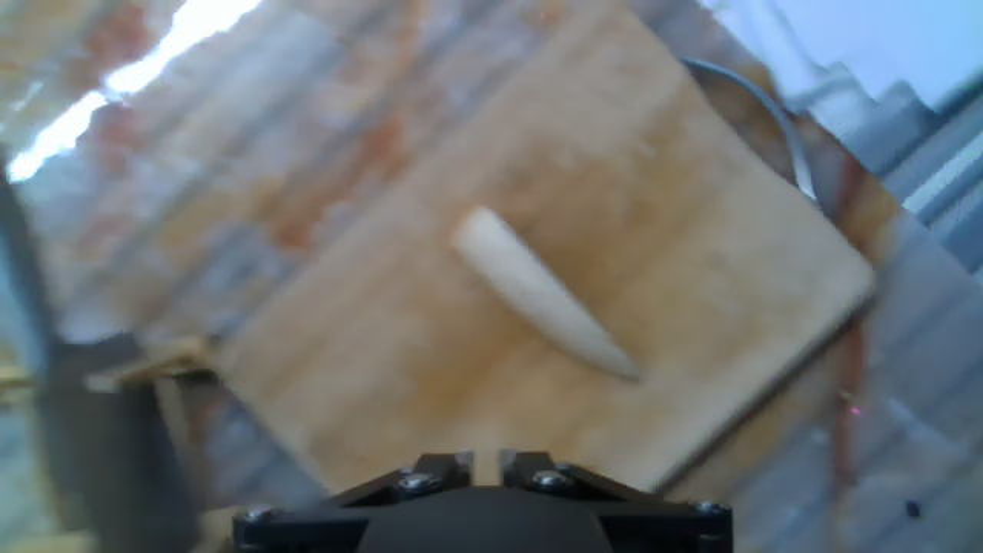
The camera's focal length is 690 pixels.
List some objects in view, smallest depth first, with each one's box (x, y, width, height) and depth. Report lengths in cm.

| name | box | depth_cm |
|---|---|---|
| white radish | [453, 207, 187, 172] | 41.9 |
| wooden cutting board | [221, 0, 651, 490] | 42.3 |

